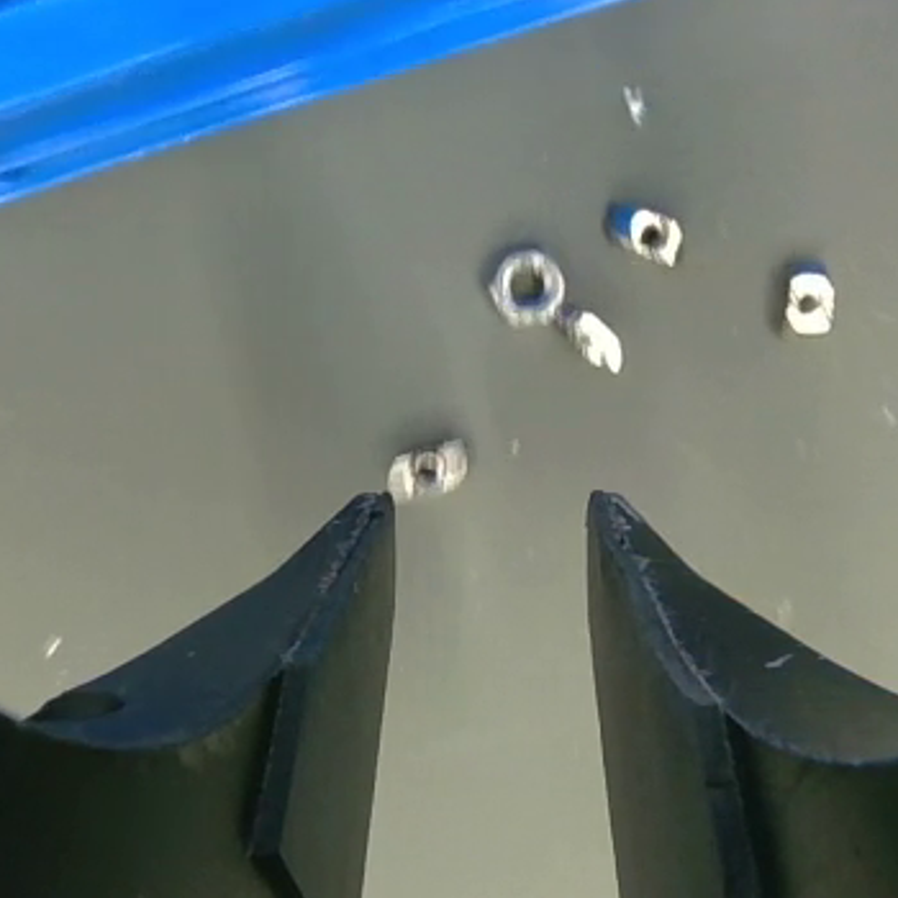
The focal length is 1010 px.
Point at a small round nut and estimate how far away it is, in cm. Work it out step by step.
Location: (527, 286)
Edge pixels: (488, 288), (565, 288)
Size in the image = 565 - 488 = 77 px
Actual size ≈ 1.5 cm
Distance from the camera = focal length × actual size / size in the image = 1010 × 1.5 / 77 = 19.7 cm
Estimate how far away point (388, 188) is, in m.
0.19
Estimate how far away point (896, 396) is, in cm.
20.2
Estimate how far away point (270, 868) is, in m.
0.07
